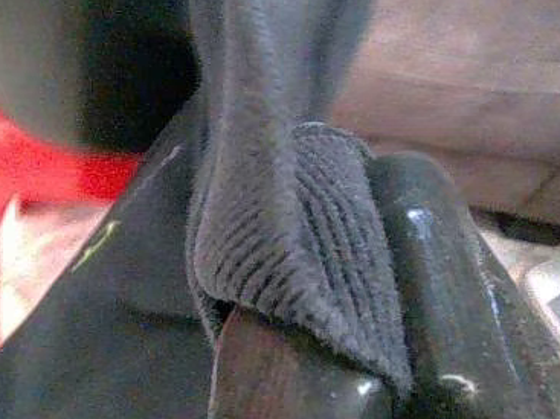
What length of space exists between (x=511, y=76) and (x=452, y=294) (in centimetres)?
82.5

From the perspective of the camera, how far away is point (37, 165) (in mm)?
472

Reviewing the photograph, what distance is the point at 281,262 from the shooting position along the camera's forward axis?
0.188 feet

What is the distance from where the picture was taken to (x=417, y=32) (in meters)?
0.770

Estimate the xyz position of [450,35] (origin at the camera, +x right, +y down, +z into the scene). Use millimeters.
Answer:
(218, -221, 782)

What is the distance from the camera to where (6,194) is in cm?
49.8

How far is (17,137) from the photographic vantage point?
0.456 metres

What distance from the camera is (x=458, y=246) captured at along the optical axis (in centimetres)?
6.5

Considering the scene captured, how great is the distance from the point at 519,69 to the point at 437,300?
2.723 ft

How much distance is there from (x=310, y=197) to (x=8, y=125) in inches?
17.63

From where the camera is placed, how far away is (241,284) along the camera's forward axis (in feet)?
0.194

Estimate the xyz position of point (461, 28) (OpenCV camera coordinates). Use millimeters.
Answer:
(233, -232, 787)

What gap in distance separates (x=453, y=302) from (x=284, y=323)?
0.65 inches

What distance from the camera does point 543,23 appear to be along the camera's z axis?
821 mm

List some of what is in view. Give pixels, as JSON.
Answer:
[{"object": "black garment", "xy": [293, 241]}]
